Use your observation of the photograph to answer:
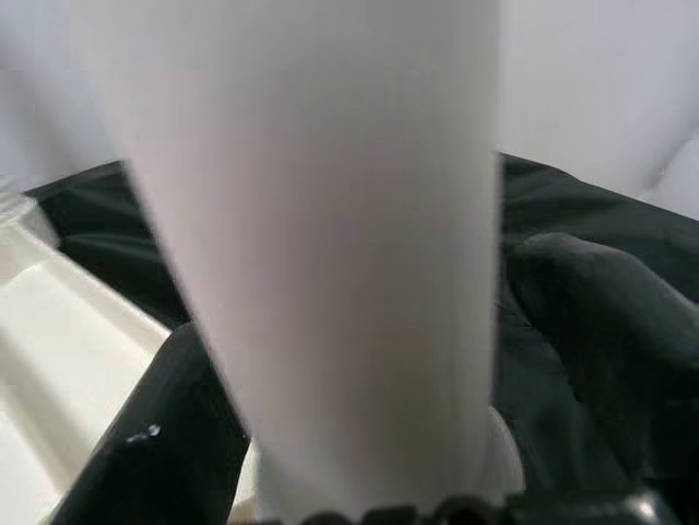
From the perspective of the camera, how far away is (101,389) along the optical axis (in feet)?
0.706

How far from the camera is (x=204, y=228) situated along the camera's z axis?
0.062 metres

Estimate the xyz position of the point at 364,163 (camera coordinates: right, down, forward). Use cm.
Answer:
(0.2, -1.2, 5.7)

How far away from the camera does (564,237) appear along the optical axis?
9.2 cm

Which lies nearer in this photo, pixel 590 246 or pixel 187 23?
pixel 187 23

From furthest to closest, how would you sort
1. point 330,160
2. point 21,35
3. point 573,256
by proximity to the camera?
point 21,35 → point 573,256 → point 330,160

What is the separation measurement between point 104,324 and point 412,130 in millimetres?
244

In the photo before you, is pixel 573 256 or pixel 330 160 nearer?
pixel 330 160

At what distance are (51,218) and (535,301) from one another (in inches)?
13.33

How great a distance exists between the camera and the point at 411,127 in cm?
6.2

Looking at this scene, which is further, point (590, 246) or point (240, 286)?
point (590, 246)

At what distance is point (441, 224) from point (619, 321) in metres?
0.030

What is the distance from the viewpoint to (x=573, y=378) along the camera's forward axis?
8.3cm

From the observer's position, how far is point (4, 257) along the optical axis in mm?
288

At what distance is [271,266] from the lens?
0.058 meters

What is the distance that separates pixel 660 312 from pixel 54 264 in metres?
0.327

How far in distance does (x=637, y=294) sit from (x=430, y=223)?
0.109 feet

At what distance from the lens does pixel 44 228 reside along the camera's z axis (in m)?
0.302

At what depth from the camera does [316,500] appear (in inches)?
2.82

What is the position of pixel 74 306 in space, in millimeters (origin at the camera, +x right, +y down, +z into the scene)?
(-165, 29, 262)

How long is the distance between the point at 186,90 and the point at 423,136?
0.034 meters

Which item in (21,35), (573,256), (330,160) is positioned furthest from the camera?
(21,35)

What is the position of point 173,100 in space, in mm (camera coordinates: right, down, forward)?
(-26, -23, 65)
